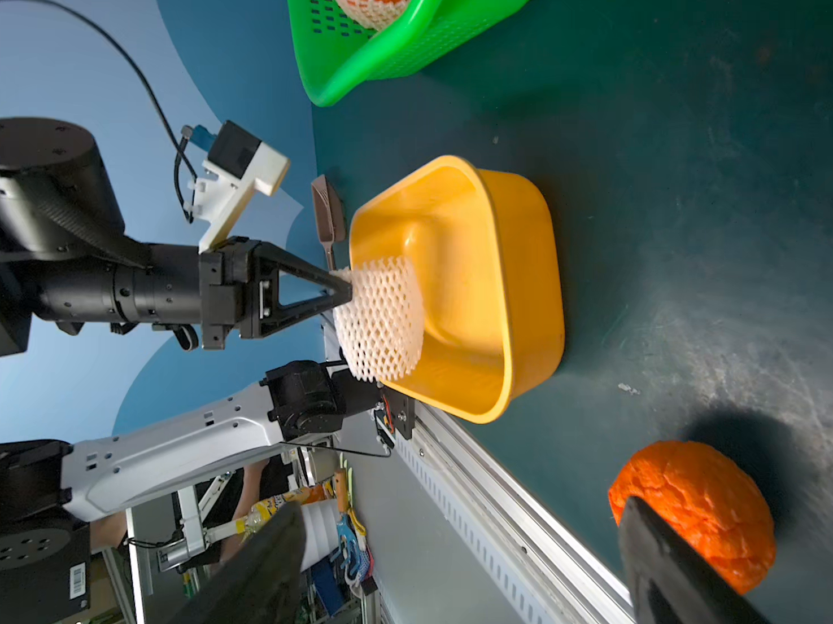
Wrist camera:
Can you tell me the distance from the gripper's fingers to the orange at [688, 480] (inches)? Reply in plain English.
The straight-line distance between the gripper tips and the orange at [688, 480] is 4.9 in.
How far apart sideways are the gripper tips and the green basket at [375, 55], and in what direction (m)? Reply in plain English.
The left/right gap between the gripper fingers and the green basket at [375, 55] measures 0.048 m left.
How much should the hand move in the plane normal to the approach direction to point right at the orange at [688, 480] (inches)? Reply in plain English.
The sideways and vertical offset from the gripper's axis to the orange at [688, 480] is 4.0 in right and 1.8 in down.
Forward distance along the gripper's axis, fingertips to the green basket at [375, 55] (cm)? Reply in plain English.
In the pointing direction, the distance still to close between the jaws and the green basket at [375, 55] is 20.0 cm.
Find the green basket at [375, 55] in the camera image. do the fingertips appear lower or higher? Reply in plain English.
The fingertips are lower in the camera image.
